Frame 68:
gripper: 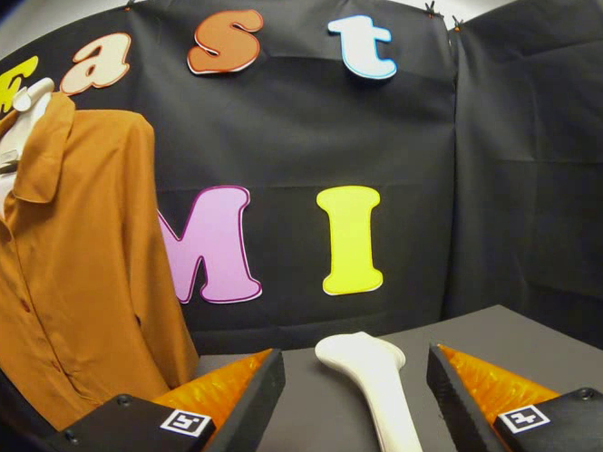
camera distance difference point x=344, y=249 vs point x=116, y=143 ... 520 mm
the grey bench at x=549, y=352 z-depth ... 243 mm
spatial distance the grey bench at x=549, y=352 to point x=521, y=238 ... 550 mm
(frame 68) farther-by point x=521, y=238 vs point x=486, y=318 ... 306 mm
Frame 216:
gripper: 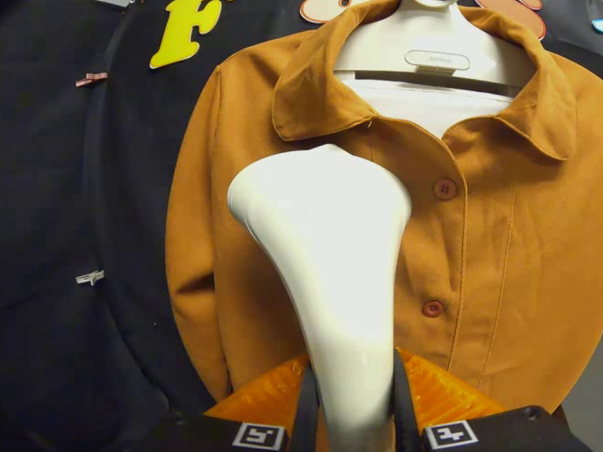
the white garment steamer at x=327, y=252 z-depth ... 115 mm
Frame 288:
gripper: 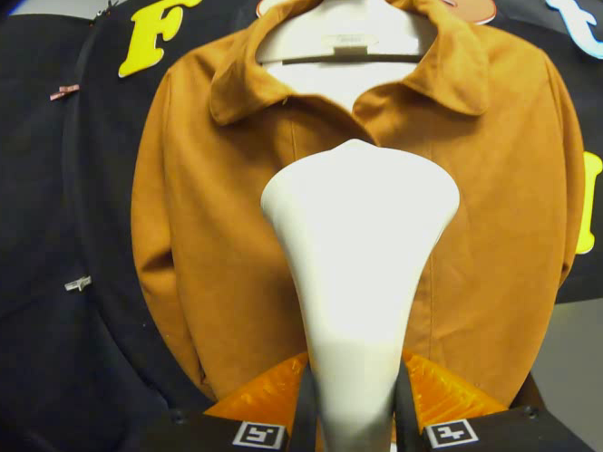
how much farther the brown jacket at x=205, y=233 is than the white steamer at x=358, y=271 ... 128 mm
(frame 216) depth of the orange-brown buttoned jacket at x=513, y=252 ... 167 mm
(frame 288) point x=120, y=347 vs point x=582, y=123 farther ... point x=120, y=347
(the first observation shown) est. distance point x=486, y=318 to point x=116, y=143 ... 555 mm
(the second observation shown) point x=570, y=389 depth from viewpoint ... 148 mm
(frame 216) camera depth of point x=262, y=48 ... 231 mm
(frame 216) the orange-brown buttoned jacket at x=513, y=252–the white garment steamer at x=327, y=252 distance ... 146 mm
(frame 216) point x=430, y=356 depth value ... 198 mm
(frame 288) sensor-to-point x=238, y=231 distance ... 224 mm
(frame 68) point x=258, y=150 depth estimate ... 717 mm
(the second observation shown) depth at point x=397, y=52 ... 179 mm
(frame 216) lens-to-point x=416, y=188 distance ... 181 mm
